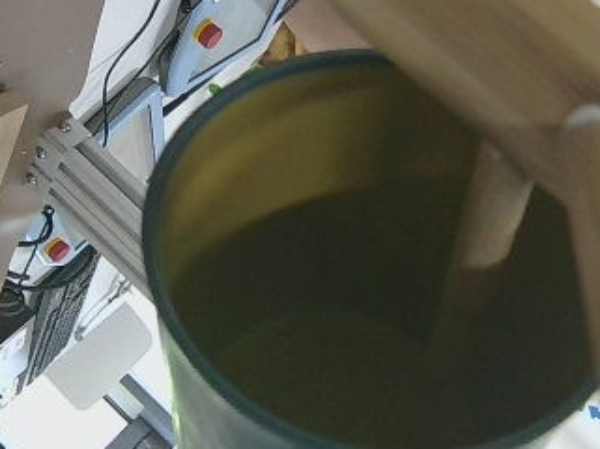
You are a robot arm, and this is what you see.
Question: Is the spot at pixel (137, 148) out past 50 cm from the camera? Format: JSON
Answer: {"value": true}

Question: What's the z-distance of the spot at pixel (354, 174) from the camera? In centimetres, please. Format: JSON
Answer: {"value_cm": 16.1}

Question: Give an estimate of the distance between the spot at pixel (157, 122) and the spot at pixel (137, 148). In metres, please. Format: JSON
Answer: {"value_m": 0.045}

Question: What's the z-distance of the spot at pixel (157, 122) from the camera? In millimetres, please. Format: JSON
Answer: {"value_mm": 1091}

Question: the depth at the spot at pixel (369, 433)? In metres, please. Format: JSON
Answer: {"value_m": 0.171}

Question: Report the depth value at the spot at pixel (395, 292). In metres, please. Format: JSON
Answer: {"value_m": 0.180}

